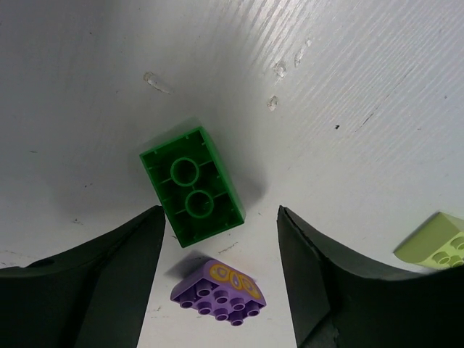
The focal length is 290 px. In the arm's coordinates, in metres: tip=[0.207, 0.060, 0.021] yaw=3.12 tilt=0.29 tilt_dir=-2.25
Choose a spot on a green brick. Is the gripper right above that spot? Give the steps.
Green brick: pixel (187, 173)
Spot straight below the gripper: (217, 194)
Gap right in the image ≈ -0.015 m
Gap up in the image ≈ 0.026 m
Image right, in the arm's axes = (cos(yaw), sin(yaw)) = (cos(3.12), sin(3.12)) = (-1.000, 0.022)
Image up, in the arm's axes = (-sin(yaw), cos(yaw)) = (-0.022, -1.000)
Move = gap right × image right + gap up × image up = -0.015 × (-1.000, 0.022) + 0.026 × (-0.022, -1.000) = (0.014, -0.026) m
New position = tip + move = (0.207, 0.060) + (0.014, -0.026) = (0.221, 0.034) m
Length of the move = √(0.014² + (-0.026)²) = 0.030 m
Lined up (within 0.02 m)? 0.030 ≥ 0.02, so no
